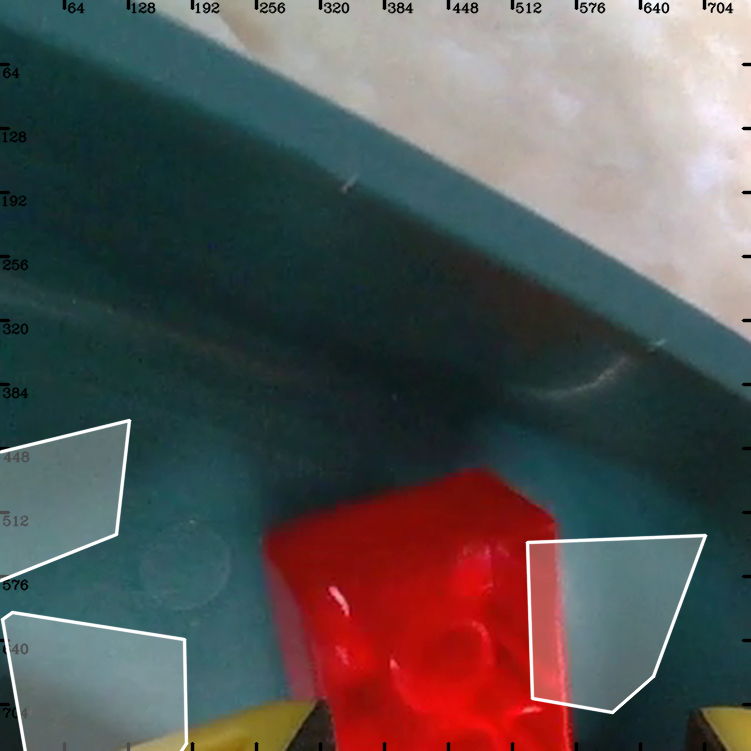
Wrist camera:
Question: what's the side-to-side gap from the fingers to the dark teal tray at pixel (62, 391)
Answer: Estimate: 2.3 inches to the left.

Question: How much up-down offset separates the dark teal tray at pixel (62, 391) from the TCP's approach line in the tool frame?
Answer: You need 1.0 inches up.

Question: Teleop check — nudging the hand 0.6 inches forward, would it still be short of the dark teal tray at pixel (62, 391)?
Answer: yes

